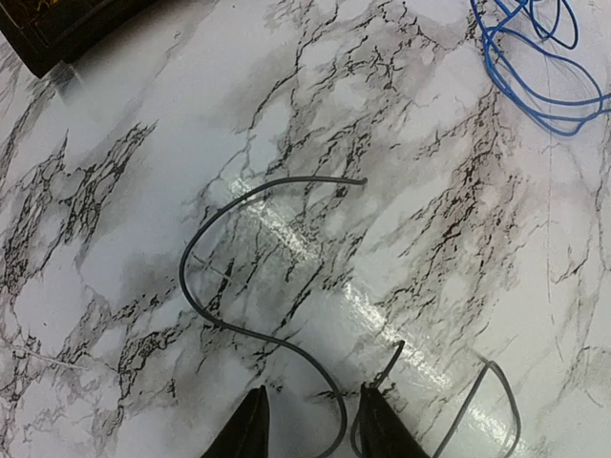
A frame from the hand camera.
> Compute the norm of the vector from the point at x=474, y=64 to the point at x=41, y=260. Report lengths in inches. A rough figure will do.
Around 9 inches.
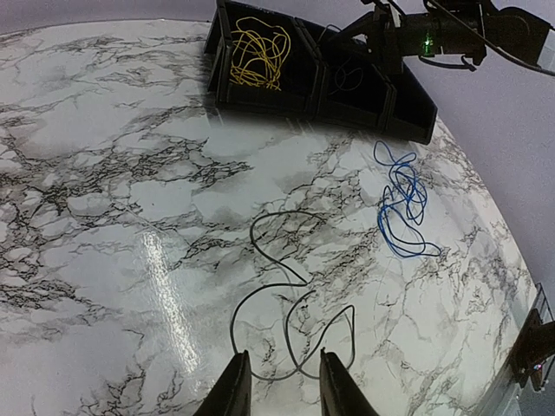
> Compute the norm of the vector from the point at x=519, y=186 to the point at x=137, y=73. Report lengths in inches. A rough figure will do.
Around 30 inches.
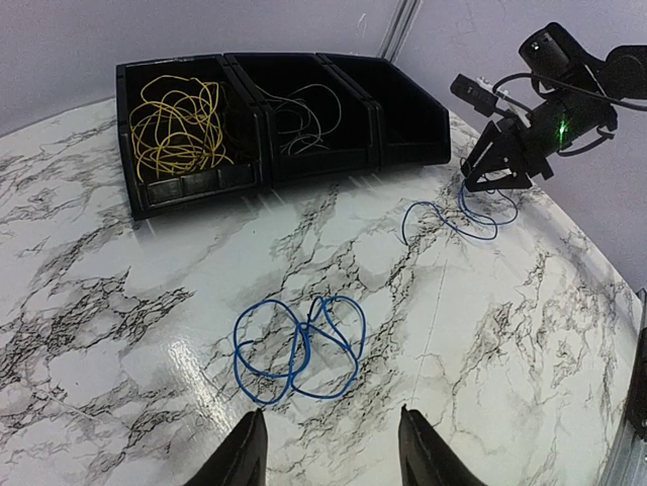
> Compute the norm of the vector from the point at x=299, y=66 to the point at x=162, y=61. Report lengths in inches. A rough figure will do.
Around 7 inches.
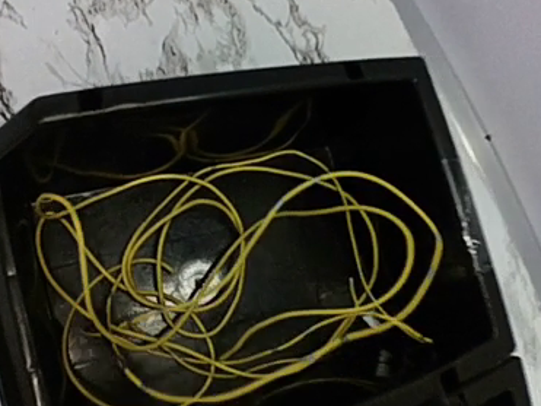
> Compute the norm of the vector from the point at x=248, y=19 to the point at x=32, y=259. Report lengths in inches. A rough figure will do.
Around 6 inches.
